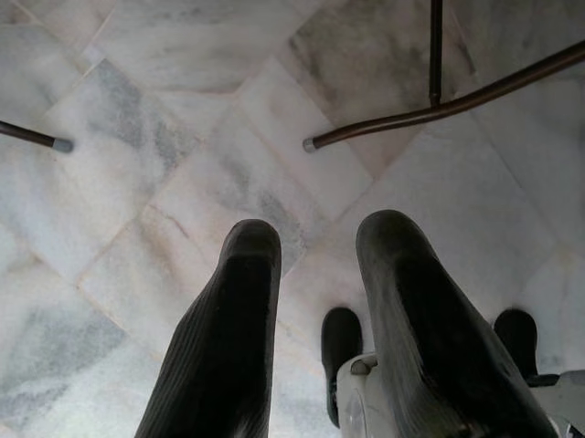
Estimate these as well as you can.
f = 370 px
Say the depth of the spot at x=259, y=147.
around 27.9 in
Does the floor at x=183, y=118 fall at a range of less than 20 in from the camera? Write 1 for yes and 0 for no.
0
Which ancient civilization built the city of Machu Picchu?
The Inca built Machu Picchu in the 15th century.
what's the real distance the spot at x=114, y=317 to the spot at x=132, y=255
around 4.5 in
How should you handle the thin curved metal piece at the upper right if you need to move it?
Grip the bar gently but firmly and move it slowly, since it may be attached to something heavier out of view.
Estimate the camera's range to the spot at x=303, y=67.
around 28.7 in
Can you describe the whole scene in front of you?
I'm looking down at a pale, marble-like tiled floor with grey and pinkish veining. Thin metal legs with grey tips come in from the left and upper right, and my two dark gripper fingers extend from the bottom. Near the lower right there are also some white parts and dark rounded shapes.
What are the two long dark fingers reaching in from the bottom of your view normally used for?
Gripping and holding objects
